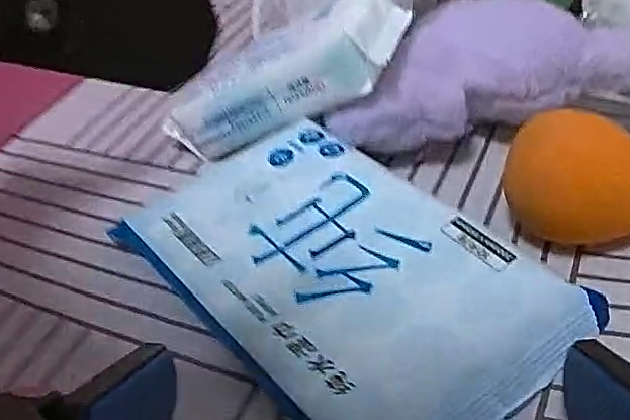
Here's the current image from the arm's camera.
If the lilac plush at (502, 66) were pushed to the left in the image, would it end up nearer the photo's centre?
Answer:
yes
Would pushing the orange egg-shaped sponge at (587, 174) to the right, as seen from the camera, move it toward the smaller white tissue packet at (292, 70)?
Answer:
no
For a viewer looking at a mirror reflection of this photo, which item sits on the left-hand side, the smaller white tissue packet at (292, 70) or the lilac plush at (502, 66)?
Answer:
the lilac plush
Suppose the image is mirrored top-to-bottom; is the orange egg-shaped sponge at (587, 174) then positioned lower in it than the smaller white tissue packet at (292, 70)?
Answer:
no
